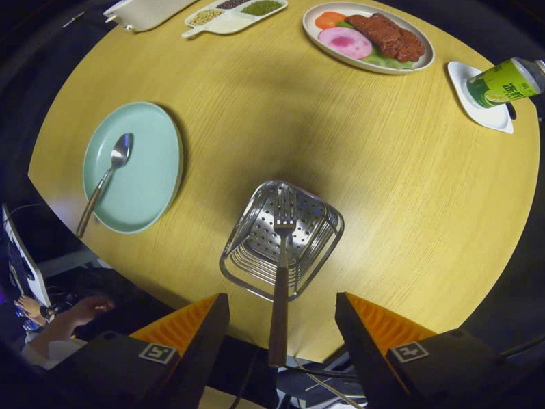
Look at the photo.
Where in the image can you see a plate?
(150, 169)
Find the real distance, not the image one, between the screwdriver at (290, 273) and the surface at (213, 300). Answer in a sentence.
I can't tell, because I don't see any screwdriver.
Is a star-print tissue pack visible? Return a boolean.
false
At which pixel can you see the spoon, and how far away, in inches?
(121, 151), 11.0 in
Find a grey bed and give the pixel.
I don't see any grey bed in this image.
